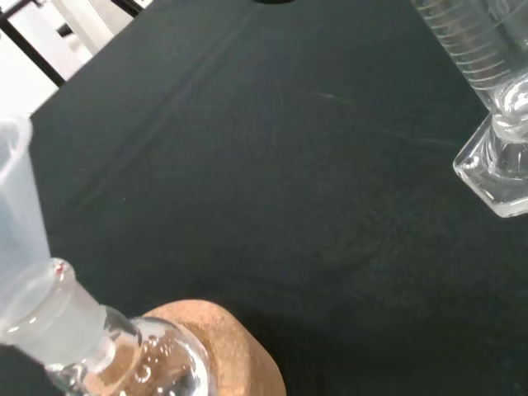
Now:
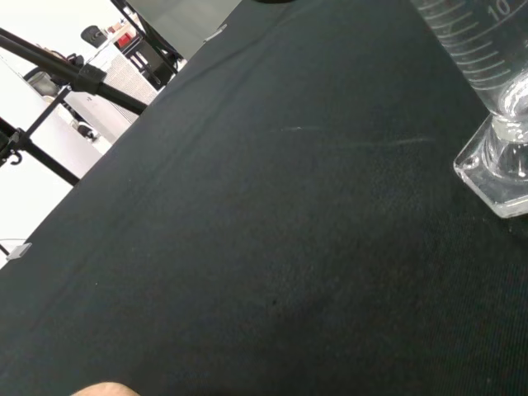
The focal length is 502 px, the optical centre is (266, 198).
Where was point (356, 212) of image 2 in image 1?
[389, 195]
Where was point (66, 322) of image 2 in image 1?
[98, 229]
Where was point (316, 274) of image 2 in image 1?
[354, 239]
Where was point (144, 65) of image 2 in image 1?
out of view
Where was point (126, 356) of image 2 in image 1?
[176, 272]
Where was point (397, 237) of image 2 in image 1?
[424, 224]
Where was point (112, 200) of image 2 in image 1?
[121, 112]
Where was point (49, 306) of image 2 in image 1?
[70, 208]
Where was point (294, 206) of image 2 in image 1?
[330, 174]
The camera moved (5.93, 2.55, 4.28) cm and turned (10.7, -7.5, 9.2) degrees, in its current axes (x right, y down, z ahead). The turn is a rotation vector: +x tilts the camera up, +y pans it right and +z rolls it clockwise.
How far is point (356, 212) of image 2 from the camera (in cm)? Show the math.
Same point in image 1: (389, 195)
Lens distortion: small
With the camera's turn undone = (389, 195) rotated by (-10.7, 7.5, -9.2) degrees = (469, 265)
Shift in x = 469 − 356 = 113 px
Pixels from centre = 469 − 266 = 203 px
Depth = (focal length × move right − pixels from centre × move ahead) / shift = (502 × 5.93 − 203 × 4.28) / 113 = (2976.86 − 868.84) / 113 = 2108.02 / 113 = 18.7 cm
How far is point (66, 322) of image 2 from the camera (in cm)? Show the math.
Same point in image 1: (98, 229)
Lens distortion: small
With the camera's turn undone = (98, 229) rotated by (-10.7, 7.5, -9.2) degrees = (178, 344)
Shift in x = 178 − 66 = 112 px
Pixels from centre = 178 − 266 = -88 px
Depth = (focal length × move right − pixels from centre × move ahead) / shift = (502 × 5.93 − (-88) × 4.28) / 112 = (2976.86 − (-376.64)) / 112 = 3353.5 / 112 = 29.9 cm
